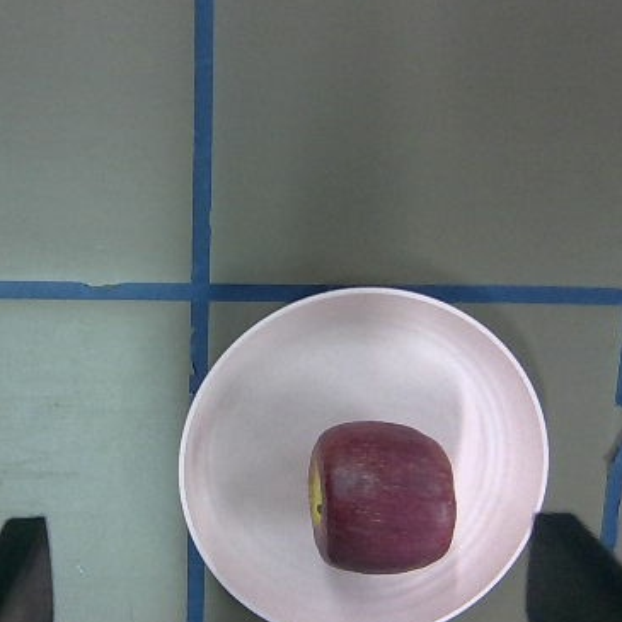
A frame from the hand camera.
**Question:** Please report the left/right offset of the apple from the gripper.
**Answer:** 0.054 metres to the right

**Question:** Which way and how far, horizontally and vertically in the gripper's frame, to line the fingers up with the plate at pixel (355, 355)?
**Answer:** 0.051 metres to the right, then 0.025 metres down

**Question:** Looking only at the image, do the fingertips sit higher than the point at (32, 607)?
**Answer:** yes

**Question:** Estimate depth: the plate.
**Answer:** 0.439 metres

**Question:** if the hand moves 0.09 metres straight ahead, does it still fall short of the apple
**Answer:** yes

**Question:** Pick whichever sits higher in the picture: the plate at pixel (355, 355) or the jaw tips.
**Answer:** the plate at pixel (355, 355)

